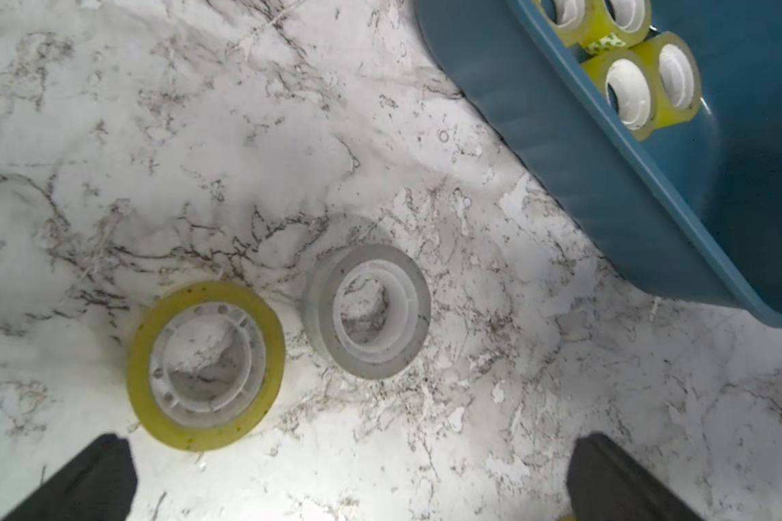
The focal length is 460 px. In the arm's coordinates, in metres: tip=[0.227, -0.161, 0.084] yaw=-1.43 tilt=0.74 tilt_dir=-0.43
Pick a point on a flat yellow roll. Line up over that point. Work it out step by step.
Flat yellow roll: at (205, 366)
Where the gripper would land: (261, 387)
Error right in the picture ≈ -0.014 m
Error up in the picture ≈ 0.004 m
Picture right, in the arm's axes = (cos(yaw), sin(yaw)) = (cos(-1.43), sin(-1.43)) = (0.140, -0.990)
Picture up, in the arm's axes = (-sin(yaw), cos(yaw)) = (0.990, 0.140)
Move = error right * picture right + error up * picture up = -0.014 * (0.140, -0.990) + 0.004 * (0.990, 0.140) = (0.002, 0.014) m
Target = tip + move = (0.227, -0.161) + (0.002, 0.014) = (0.229, -0.147) m
Length of the move = sqrt(0.002^2 + 0.014^2) = 0.014 m
Lined up to begin with (within 0.02 m)? 0.014 < 0.02, so yes
